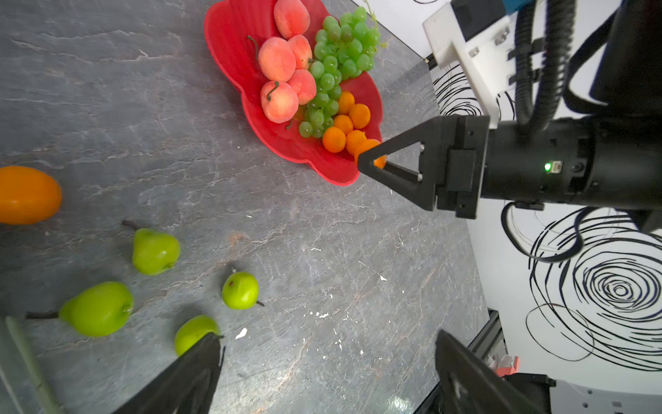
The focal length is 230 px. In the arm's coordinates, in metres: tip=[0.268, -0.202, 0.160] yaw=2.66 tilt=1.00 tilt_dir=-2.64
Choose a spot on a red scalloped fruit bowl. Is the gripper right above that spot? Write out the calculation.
Red scalloped fruit bowl: at (235, 19)
Going straight down, the gripper lands at: (214, 312)
Gap right in the picture ~ -0.027 m (measured parallel to the ground, though from here the point appears right of the landing spot)
Gap up in the picture ~ 0.270 m
Picture right, in the arm's axes = (cos(yaw), sin(yaw)) = (cos(2.66), sin(2.66)) = (-0.886, 0.463)
Picture up, in the arm's axes = (-sin(yaw), cos(yaw)) = (-0.463, -0.886)
Move = gap right * picture right + gap up * picture up = -0.027 * (-0.886, 0.463) + 0.270 * (-0.463, -0.886) = (-0.101, -0.252) m
New position = tip + move = (0.268, -0.202) + (-0.101, -0.252) = (0.167, -0.454) m
Length of the move = sqrt((-0.101)**2 + (-0.252)**2) = 0.271 m
Lined up (within 0.02 m)? 0.271 >= 0.02, so no
